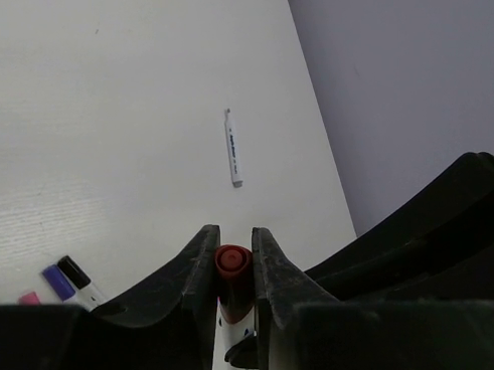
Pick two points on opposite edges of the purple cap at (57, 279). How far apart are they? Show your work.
Actual size ≈ 3.1 cm
Edge pixels: (48, 267), (70, 298)
Apparent size = sqrt((70 - 48)^2 + (298 - 267)^2) = 38 px
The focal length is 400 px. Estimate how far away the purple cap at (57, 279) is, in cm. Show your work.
Distance = focal length * actual size / apparent size = 400 * 3.1 / 38 = 32.6 cm
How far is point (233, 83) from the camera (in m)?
0.58
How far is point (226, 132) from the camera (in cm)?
53.8
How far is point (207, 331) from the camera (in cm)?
10.2
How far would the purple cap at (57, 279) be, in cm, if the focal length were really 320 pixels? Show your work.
Distance = focal length * actual size / apparent size = 320 * 3.1 / 38 = 26.1 cm
